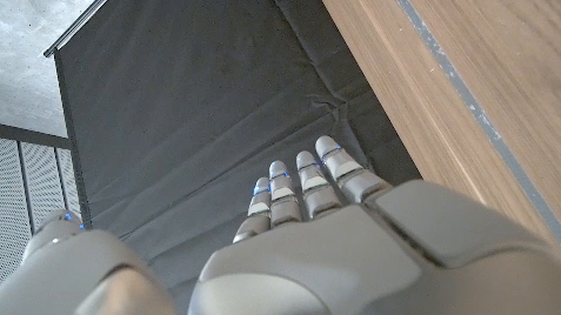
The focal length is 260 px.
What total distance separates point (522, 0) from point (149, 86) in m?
0.734

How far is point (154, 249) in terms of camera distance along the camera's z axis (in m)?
0.604

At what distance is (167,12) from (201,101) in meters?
0.303

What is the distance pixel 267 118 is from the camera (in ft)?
1.954

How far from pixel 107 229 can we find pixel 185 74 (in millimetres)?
441

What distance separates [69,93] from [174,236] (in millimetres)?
608

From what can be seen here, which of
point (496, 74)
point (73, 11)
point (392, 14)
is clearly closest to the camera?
point (496, 74)

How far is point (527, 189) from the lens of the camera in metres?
0.283

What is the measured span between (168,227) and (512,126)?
24.14 inches

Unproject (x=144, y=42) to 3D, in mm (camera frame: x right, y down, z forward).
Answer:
(-409, -315, 734)

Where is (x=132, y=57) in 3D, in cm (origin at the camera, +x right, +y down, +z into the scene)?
(-44.9, -28.0, 73.7)

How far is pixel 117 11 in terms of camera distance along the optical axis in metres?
0.790

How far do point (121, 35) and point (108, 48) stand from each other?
0.059m

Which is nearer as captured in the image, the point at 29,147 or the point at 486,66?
the point at 486,66

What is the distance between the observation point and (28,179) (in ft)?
3.550

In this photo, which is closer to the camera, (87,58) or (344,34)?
(344,34)

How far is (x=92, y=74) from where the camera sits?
76.9 centimetres

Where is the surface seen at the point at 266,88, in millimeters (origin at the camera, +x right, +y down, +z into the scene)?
(-37, -146, 609)

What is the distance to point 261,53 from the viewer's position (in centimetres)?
63.0

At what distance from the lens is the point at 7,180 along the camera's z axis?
100.9 centimetres

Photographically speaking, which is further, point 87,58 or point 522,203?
point 87,58

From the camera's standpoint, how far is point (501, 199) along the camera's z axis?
1.086 ft

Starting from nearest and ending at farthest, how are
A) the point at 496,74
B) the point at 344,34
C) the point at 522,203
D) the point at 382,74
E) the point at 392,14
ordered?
the point at 496,74 < the point at 522,203 < the point at 392,14 < the point at 382,74 < the point at 344,34
